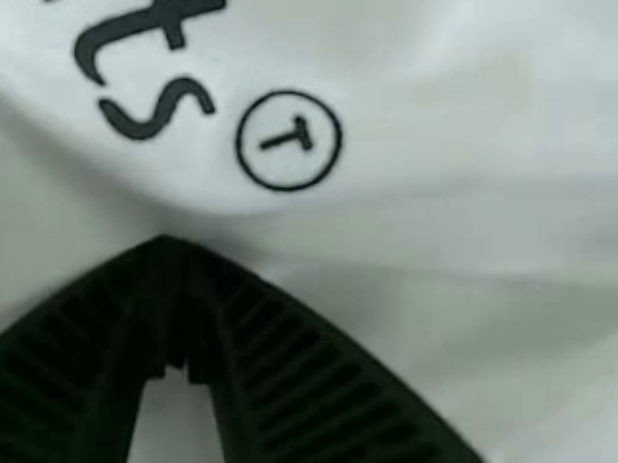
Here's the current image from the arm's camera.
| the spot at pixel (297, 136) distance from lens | 0.12 m. |
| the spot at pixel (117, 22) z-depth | 0.11 m. |
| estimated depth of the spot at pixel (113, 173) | 0.12 m. |
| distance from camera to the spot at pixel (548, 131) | 0.12 m. |
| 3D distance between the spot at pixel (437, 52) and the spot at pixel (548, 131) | 0.02 m. |
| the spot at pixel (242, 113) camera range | 0.12 m. |
